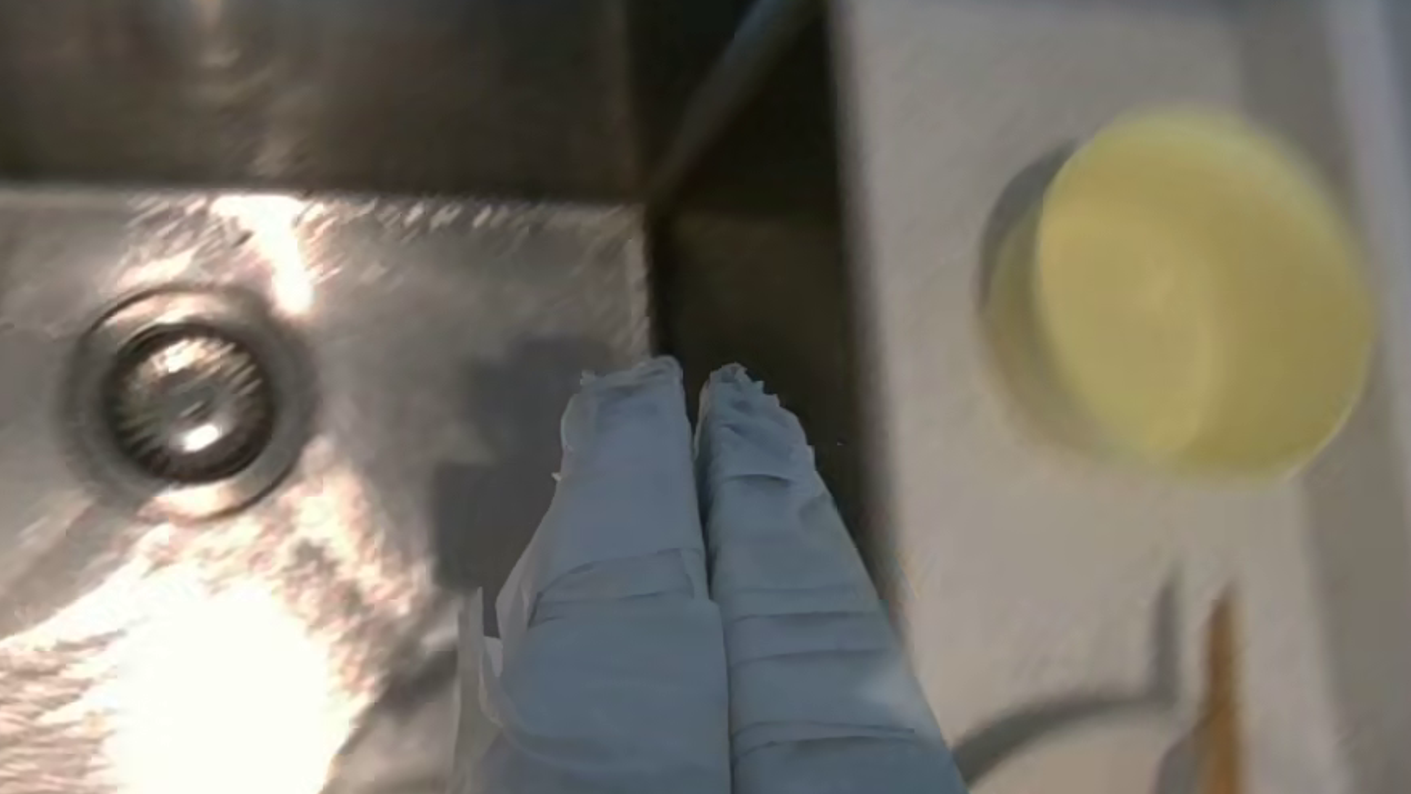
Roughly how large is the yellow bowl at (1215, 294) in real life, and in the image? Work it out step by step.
Physical size ~ 12.4 cm
Opposite edges: (996, 251), (1373, 326)
Size in the image = sqrt((1373 - 996)**2 + (326 - 251)**2) = 384 px
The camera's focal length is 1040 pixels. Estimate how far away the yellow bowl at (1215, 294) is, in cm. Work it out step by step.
Distance = focal length * physical size / size in the image = 1040 * 12.4 / 384 = 33.6 cm
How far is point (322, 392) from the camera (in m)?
0.531
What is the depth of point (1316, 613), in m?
0.347
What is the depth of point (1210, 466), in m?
0.347
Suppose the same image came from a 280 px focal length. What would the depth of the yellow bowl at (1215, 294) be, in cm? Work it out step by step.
Distance = focal length * physical size / size in the image = 280 * 12.4 / 384 = 9.0 cm
